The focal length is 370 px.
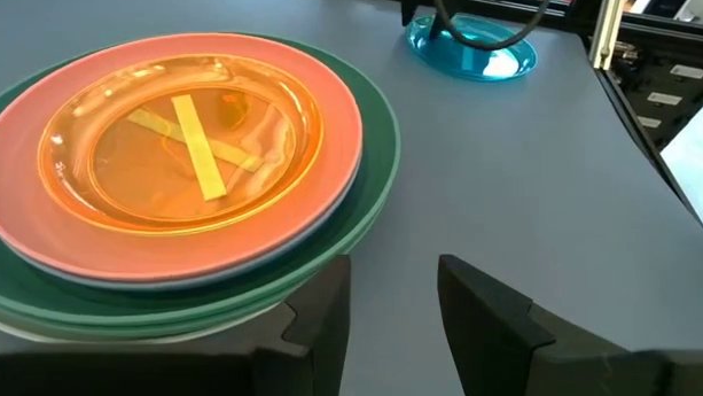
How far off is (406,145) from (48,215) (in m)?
0.240

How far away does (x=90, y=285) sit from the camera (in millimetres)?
149

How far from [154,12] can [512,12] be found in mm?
471

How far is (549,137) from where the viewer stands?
0.345 metres

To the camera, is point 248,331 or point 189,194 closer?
point 248,331

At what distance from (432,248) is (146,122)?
0.198 m

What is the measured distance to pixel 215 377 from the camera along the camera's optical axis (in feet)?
0.115

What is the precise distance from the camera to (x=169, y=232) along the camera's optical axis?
16.7 cm

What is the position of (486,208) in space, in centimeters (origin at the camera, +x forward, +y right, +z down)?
(27.3, 10.0, 0.8)

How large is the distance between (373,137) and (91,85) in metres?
0.177

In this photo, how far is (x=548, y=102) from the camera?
0.388 meters

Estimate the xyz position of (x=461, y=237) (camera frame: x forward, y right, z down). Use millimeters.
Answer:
(251, 75, 27)

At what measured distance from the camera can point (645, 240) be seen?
266 mm

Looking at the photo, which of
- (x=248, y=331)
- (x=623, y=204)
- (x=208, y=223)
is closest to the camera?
(x=248, y=331)

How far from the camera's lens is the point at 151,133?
226 millimetres

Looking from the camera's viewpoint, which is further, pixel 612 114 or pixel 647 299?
pixel 612 114

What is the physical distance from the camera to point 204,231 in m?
0.168

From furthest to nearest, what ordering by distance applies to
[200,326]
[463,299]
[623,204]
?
[623,204] > [200,326] > [463,299]

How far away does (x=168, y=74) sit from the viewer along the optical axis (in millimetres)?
250

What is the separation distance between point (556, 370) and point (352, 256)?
0.602 ft

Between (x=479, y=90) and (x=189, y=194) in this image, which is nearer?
(x=189, y=194)

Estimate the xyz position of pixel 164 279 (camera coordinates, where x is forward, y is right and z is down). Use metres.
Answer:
(0.146, -0.074, 0.032)

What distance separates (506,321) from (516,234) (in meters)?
0.212
